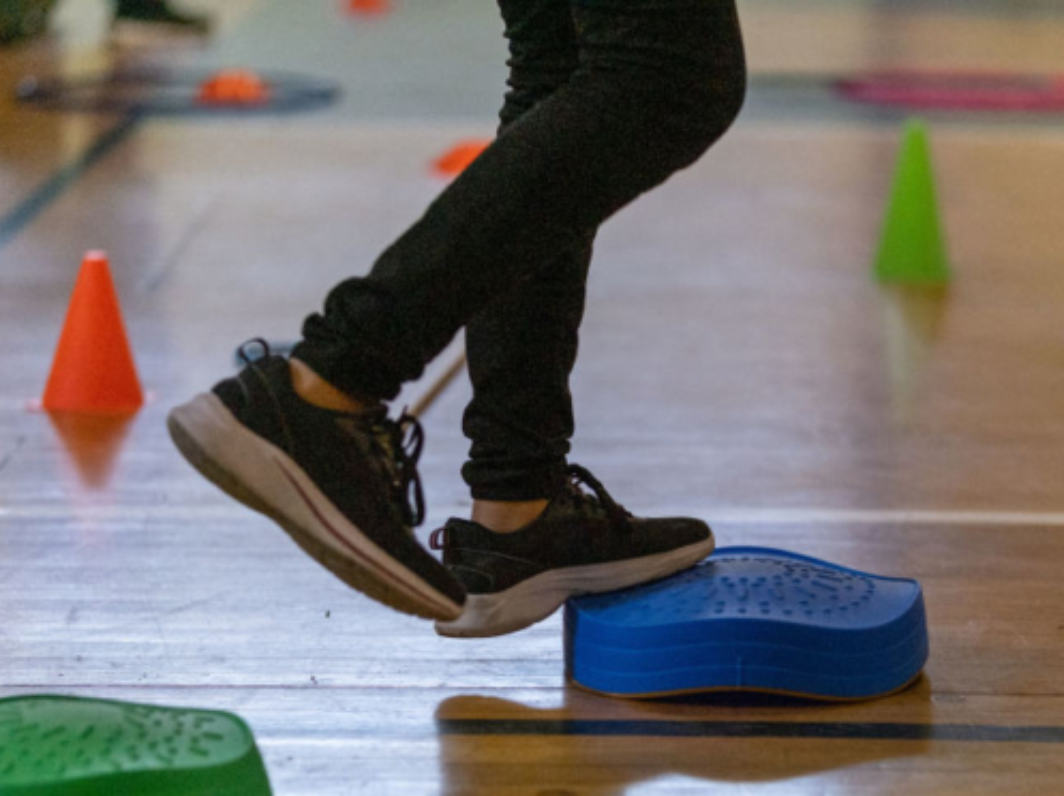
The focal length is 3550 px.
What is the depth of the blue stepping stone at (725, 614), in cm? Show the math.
Endpoints: (564, 621), (928, 625)
Actual size ~ 32.8 cm
Size in pixels = sqrt((928 - 564)**2 + (625 - 621)**2) = 364 px
Depth = focal length * actual size / size in pixels = 3550 * 32.8 / 364 = 319.9 cm
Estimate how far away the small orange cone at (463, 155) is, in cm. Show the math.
Endpoints: (439, 175), (482, 139)
Actual size ~ 13.9 cm
Size in pixels = sqrt((482 - 439)**2 + (175 - 139)**2) = 56 px
Depth = focal length * actual size / size in pixels = 3550 * 13.9 / 56 = 881.2 cm
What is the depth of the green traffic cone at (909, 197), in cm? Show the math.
Endpoints: (912, 120), (911, 288)
Actual size ~ 33.2 cm
Size in pixels = sqrt((912 - 911)**2 + (288 - 120)**2) = 168 px
Depth = focal length * actual size / size in pixels = 3550 * 33.2 / 168 = 701.5 cm
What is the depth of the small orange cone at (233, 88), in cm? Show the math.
Endpoints: (197, 91), (270, 91)
Actual size ~ 22.8 cm
Size in pixels = 270 - 197 = 73 px
Depth = focal length * actual size / size in pixels = 3550 * 22.8 / 73 = 1108.8 cm
